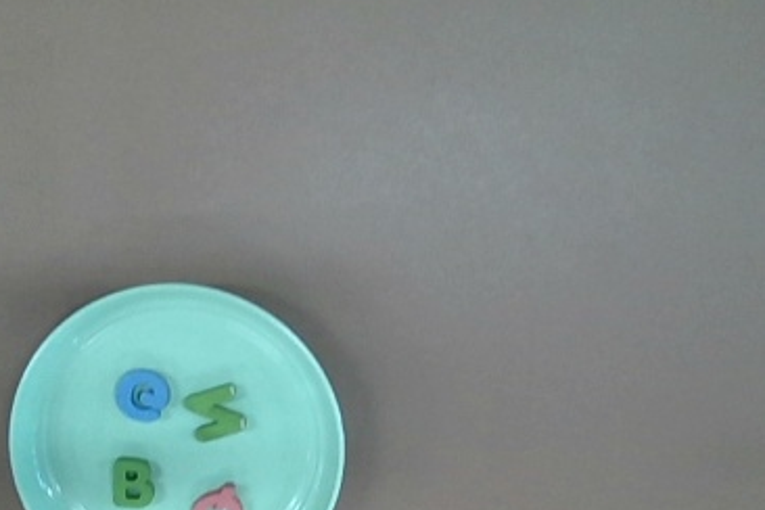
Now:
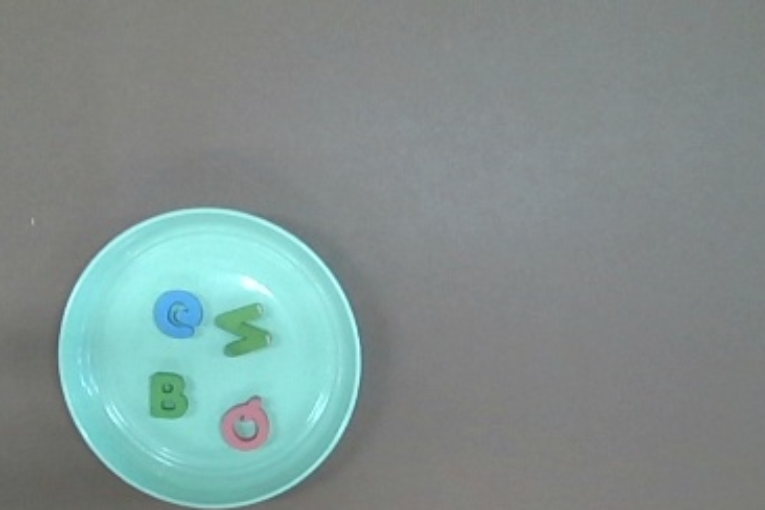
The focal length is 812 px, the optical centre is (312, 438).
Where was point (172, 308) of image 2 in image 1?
[135, 389]
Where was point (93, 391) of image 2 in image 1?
[51, 488]
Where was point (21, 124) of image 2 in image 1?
out of view
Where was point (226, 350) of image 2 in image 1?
[197, 433]
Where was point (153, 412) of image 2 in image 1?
[117, 501]
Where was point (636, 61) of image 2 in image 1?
[648, 116]
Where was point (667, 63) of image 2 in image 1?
[682, 118]
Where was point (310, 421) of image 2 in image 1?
[289, 509]
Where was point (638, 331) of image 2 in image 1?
[648, 408]
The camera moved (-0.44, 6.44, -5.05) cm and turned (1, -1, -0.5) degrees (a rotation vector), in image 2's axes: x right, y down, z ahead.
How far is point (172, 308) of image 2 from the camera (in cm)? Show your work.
Same point in image 1: (135, 389)
Lens distortion: small
Without the rotation = (135, 389) rotated by (-1, 1, 0.5) degrees = (150, 402)
Shift in y = 402 − 308 = 94 px
Pixels from centre = 402 − 438 = -36 px
Depth = (focal length × move down − pixels from centre × move ahead) ÷ shift = (812 × 6.44 − (-36) × (-5.05)) ÷ 94 = (5229.28 − 181.8) ÷ 94 = 5047.48 ÷ 94 = 53.7 cm
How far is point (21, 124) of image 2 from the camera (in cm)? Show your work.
Same point in image 1: out of view, so can't triangulate
Depth ≈ 51.9 cm
